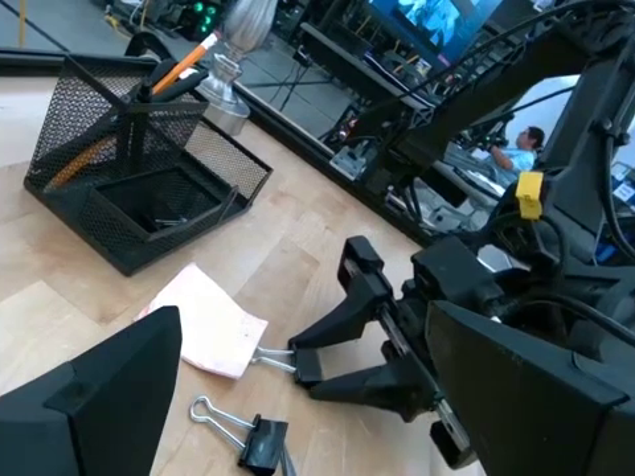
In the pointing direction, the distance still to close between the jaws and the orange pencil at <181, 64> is 26.1cm.
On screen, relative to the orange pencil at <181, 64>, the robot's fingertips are lower.
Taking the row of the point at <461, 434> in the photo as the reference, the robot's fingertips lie above it.
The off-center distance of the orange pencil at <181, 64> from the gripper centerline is 7.2cm left.
